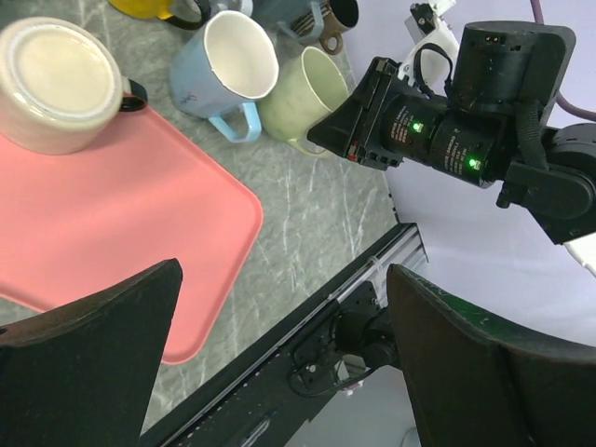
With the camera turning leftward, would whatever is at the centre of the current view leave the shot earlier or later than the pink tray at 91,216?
earlier
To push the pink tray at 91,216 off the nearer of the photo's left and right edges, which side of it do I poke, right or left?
right
